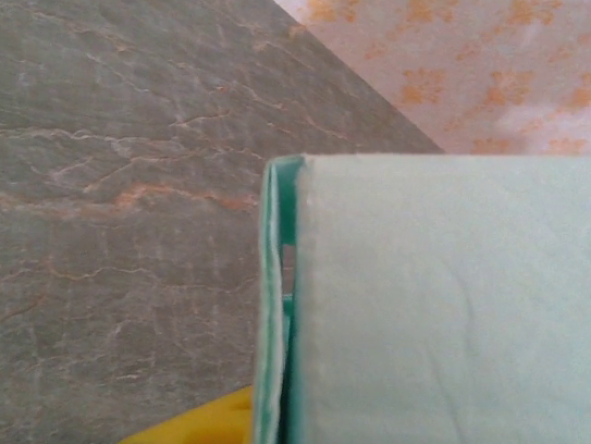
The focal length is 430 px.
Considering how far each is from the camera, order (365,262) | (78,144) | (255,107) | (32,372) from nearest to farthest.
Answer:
(365,262)
(32,372)
(78,144)
(255,107)

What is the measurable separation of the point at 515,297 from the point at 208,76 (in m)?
0.262

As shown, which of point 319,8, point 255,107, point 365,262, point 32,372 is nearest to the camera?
point 365,262

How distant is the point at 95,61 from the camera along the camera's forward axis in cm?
22.3

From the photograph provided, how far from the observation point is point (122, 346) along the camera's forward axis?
16.8 centimetres

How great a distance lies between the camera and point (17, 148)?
174 mm

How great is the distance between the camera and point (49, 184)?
0.177 m

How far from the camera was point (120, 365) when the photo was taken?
16.4 cm

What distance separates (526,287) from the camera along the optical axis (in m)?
0.063

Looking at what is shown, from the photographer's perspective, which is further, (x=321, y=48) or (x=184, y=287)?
(x=321, y=48)

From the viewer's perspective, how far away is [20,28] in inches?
7.88

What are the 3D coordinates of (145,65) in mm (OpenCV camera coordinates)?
(-87, -90, 247)

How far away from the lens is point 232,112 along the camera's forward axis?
284mm

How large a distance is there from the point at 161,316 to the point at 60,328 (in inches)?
1.65

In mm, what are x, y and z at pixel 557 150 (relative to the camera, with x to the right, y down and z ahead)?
(332, -90, 550)

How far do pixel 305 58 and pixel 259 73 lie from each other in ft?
0.273

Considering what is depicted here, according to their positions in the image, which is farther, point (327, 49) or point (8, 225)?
point (327, 49)

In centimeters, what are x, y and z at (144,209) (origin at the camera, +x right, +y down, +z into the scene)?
(-7.3, -0.6, 20.3)

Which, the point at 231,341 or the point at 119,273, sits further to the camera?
the point at 231,341

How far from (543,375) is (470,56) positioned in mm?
459

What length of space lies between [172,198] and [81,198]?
46 mm

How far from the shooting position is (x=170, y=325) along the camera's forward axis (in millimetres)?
186

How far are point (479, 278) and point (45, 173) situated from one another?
0.178 metres
